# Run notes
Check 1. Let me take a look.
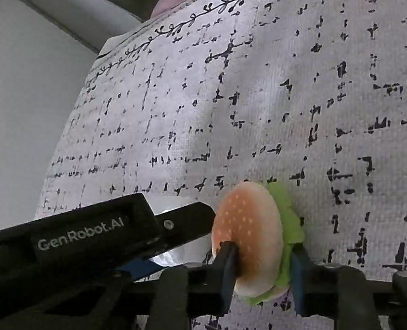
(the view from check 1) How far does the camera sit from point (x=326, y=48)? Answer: 7.4 inches
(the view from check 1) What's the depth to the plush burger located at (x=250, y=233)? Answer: 5.2 inches
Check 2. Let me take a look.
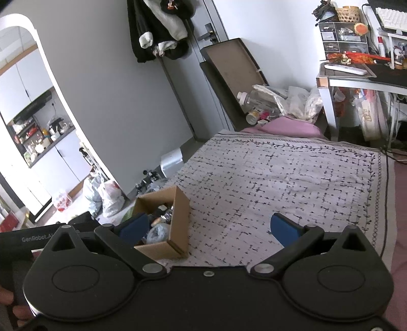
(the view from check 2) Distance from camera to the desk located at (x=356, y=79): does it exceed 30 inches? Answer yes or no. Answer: No
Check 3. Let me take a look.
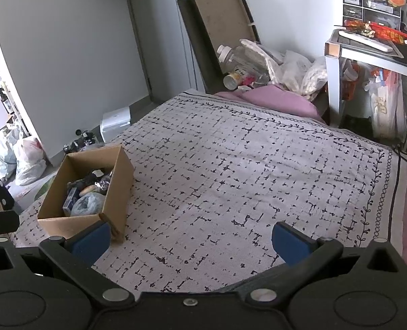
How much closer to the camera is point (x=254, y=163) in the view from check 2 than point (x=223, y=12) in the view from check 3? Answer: 11.9 inches
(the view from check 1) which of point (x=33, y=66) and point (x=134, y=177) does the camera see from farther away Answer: Point (x=33, y=66)
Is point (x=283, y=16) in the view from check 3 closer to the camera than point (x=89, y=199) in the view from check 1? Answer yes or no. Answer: No
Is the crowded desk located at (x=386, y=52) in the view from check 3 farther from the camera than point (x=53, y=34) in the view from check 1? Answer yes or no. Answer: No
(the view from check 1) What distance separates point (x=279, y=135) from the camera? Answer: 7.6 inches
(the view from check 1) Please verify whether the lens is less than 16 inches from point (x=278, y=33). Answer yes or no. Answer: Yes
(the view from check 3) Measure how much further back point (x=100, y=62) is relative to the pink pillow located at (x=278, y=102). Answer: 28.1 inches
